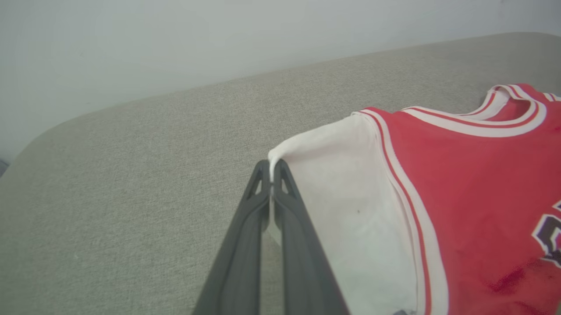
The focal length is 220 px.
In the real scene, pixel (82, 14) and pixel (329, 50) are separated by 508 mm, point to point.
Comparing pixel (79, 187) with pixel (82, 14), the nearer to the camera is pixel (79, 187).
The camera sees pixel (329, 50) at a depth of 522 mm.
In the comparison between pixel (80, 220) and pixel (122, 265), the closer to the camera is pixel (122, 265).
